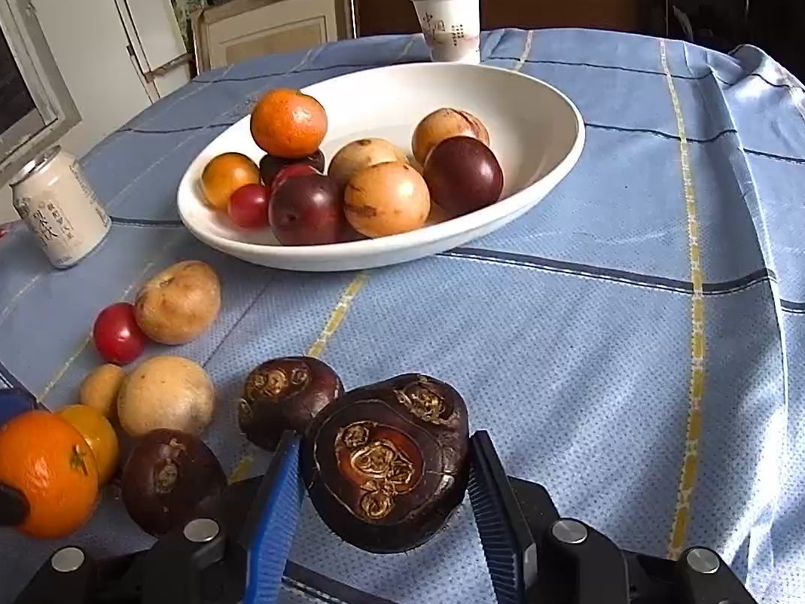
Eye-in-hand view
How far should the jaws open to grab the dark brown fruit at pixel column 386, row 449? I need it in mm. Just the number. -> 41
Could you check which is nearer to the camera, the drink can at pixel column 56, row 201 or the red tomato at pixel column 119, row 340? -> red tomato
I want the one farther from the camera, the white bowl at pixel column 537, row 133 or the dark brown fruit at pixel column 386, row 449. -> white bowl
